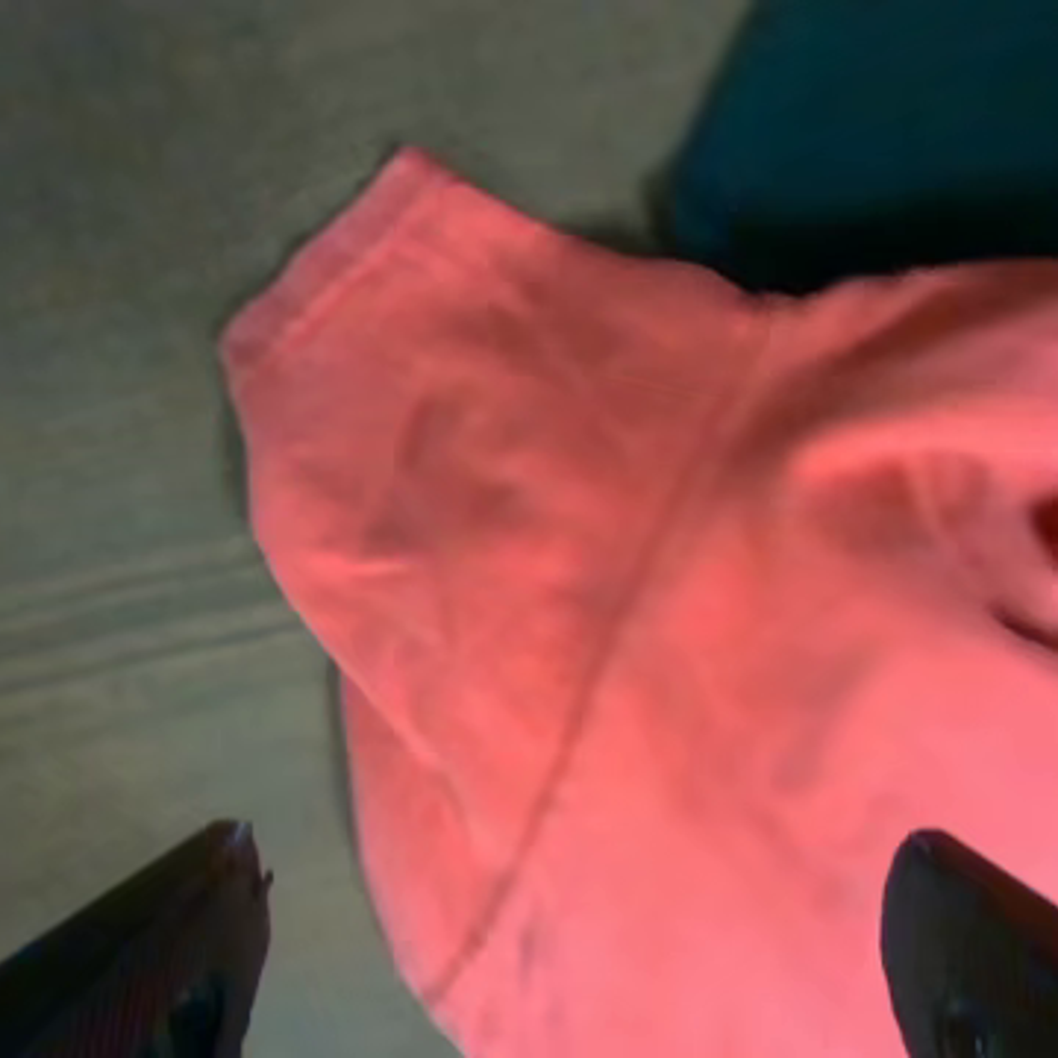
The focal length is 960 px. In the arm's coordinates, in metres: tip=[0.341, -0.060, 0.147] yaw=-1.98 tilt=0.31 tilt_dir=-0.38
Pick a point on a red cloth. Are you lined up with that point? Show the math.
Red cloth: pixel (1009, 553)
Spot straight below the gripper: (581, 589)
Error right in the picture ~ 0.110 m
Error up in the picture ~ 0.011 m
Picture right, in the arm's axes = (cos(yaw), sin(yaw)) = (cos(-1.98), sin(-1.98)) = (-0.398, -0.917)
Picture up, in the arm's axes = (-sin(yaw), cos(yaw)) = (0.917, -0.398)
Move = error right * picture right + error up * picture up = 0.110 * (-0.398, -0.917) + 0.011 * (0.917, -0.398) = (-0.034, -0.105) m
Goal = tip + move = (0.341, -0.060) + (-0.034, -0.105) = (0.307, -0.165) m
Distance to move = sqrt((-0.034)**2 + (-0.105)**2) = 0.110 m
Lined up (within 0.02 m)? 0.110 >= 0.02, so no
